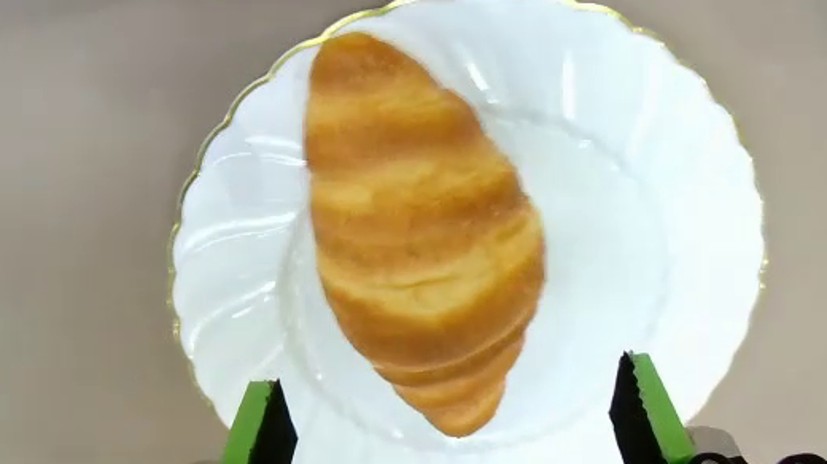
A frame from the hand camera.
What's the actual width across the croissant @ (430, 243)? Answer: 0.065 metres
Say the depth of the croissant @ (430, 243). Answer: 0.150 metres
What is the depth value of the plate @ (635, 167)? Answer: 0.187 metres
